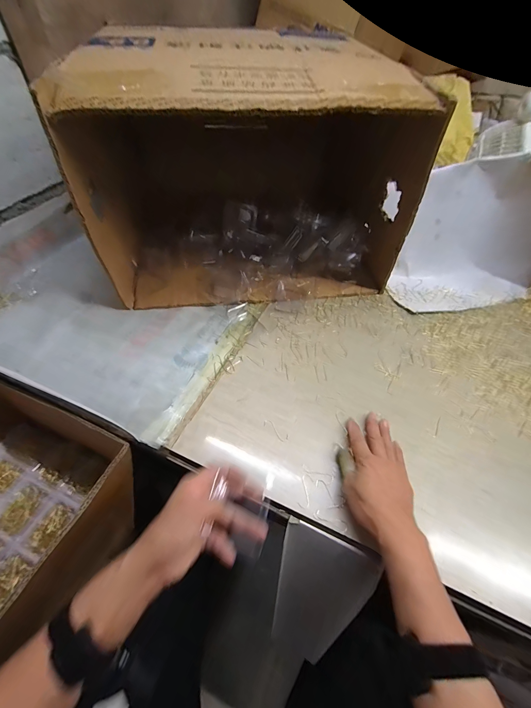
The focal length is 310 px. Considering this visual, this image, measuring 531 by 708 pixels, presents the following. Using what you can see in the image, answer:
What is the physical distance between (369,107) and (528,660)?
1195 mm

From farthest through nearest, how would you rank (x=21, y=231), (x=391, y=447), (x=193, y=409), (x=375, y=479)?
(x=21, y=231) → (x=193, y=409) → (x=391, y=447) → (x=375, y=479)

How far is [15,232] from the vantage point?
611 mm

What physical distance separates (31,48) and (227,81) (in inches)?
16.26

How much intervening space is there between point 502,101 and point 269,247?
1953 millimetres

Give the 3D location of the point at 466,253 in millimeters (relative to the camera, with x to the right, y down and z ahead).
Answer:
(461, -230, 710)

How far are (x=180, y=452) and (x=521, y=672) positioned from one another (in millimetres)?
998

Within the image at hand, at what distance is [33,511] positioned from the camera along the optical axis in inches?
20.80

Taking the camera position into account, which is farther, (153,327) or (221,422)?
(153,327)

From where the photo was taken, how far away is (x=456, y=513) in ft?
1.27

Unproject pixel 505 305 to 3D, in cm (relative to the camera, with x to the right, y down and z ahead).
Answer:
(51.8, -10.5, 66.8)

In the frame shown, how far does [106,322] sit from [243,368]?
0.861ft

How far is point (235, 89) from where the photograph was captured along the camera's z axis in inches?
16.19

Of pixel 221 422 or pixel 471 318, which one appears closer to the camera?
pixel 221 422

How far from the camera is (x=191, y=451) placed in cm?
43.2

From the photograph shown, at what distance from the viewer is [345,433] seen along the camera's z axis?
44.6cm

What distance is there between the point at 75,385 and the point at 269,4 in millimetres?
1216

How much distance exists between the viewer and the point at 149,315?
1.925ft

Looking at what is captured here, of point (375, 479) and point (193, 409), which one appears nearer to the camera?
point (375, 479)

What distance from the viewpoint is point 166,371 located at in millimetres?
510

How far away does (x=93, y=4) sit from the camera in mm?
593

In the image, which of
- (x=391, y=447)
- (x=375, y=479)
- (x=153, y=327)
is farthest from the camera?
(x=153, y=327)

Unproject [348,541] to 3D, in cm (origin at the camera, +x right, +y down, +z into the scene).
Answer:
(9.9, 22.3, 36.9)
